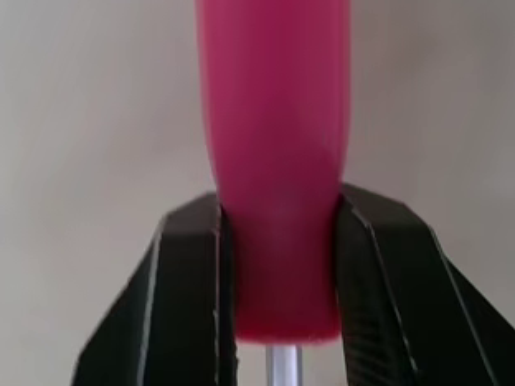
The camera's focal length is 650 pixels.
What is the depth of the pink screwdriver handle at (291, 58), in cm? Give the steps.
Real size ≈ 1.9 cm
Opposite edges: (201, 60), (349, 58)
Size in pixels = √((349 − 201)² + (60 − 58)²) = 148 px
Depth = focal length × real size / size in pixels = 650 × 1.9 / 148 = 8.3 cm
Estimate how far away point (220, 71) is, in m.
0.083
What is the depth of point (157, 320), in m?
0.066
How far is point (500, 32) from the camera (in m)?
0.099
